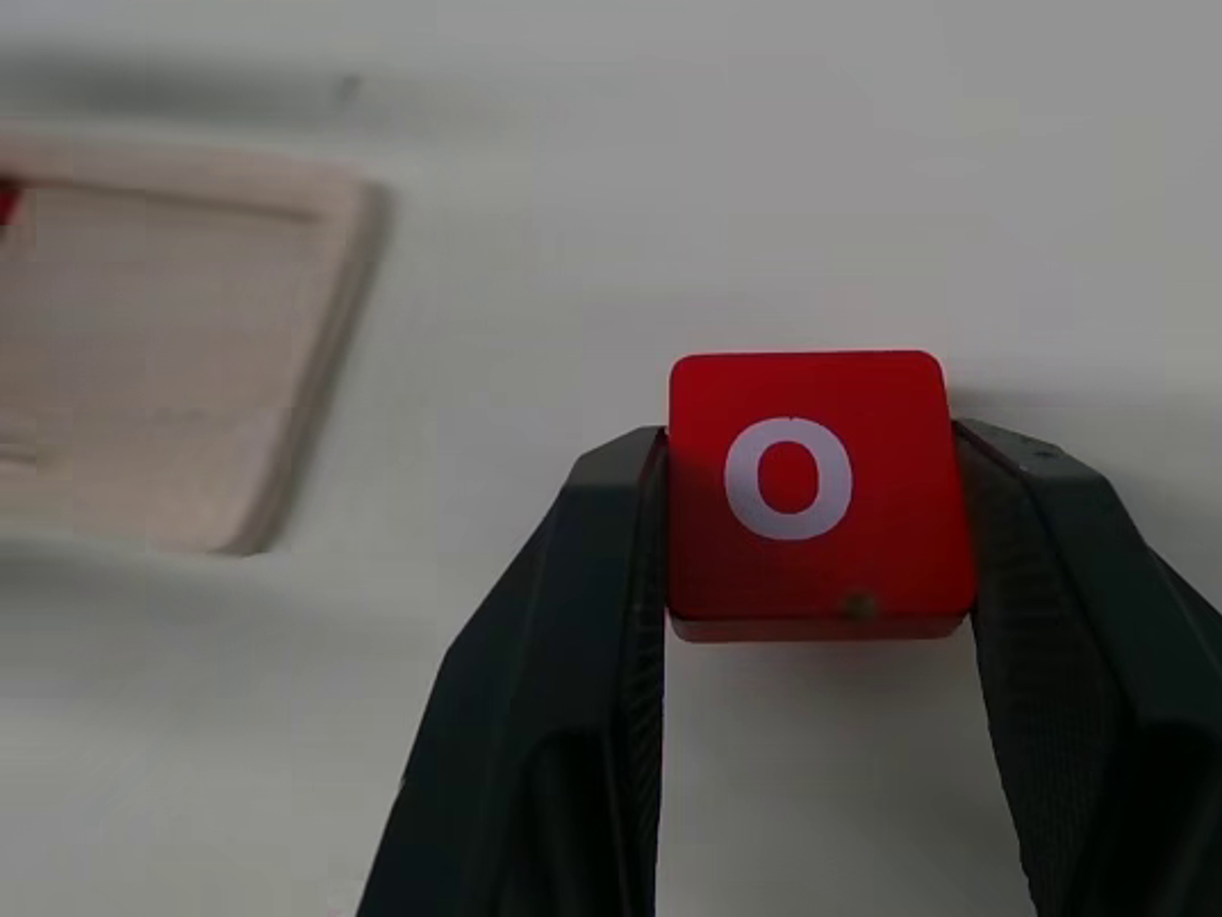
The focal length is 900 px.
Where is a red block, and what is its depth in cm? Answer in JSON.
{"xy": [815, 508], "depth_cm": 9.4}
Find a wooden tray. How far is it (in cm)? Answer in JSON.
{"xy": [230, 347], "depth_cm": 14.2}
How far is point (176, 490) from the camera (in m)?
0.14
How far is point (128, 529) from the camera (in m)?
0.13
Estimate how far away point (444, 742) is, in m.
0.06
